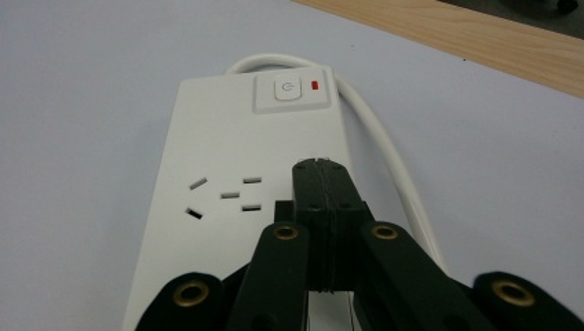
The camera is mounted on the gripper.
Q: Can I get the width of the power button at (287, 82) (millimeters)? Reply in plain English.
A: The real width of the power button at (287, 82) is roughly 13 millimeters.
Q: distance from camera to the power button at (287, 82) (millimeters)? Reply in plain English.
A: The power button at (287, 82) sits 155 millimeters from the camera.
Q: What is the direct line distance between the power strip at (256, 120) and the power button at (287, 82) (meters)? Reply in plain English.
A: Measured point to point, the power strip at (256, 120) and the power button at (287, 82) are 0.028 meters apart.
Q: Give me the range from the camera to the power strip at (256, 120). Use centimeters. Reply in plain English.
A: The z-distance from the camera to the power strip at (256, 120) is 14.5 centimeters.
